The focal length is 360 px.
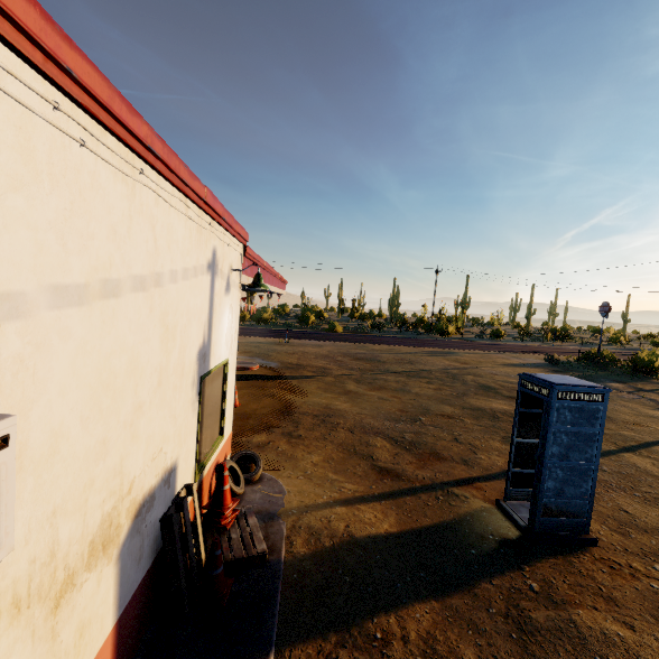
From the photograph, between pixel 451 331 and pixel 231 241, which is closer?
pixel 231 241

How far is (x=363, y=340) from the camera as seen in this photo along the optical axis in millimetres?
32326

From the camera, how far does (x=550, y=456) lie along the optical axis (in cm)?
593

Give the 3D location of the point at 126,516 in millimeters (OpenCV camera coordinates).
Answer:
(-1817, 1669, 3234)

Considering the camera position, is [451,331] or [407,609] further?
[451,331]

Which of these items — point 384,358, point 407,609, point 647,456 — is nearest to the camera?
point 407,609

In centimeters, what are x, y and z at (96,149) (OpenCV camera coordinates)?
(-154, -119, 241)

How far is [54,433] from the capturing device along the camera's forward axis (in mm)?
2209

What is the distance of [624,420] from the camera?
13.4 metres

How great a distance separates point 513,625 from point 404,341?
29.9m

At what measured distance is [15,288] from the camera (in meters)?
1.84

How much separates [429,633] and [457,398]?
11.8 m

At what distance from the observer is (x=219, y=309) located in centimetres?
596

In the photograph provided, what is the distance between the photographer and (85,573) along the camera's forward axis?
2.67m

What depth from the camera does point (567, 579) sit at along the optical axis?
17.0 feet

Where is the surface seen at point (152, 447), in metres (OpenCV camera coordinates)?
(-1.81, 1.21, 3.71)

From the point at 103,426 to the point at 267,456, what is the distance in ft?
20.4

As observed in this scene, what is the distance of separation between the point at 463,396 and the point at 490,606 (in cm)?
1163

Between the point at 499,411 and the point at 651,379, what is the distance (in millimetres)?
16855

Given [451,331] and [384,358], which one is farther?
[451,331]

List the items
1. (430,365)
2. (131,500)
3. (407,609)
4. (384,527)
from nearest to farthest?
(131,500)
(407,609)
(384,527)
(430,365)

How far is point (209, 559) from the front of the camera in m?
4.45

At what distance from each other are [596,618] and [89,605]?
5.76 meters
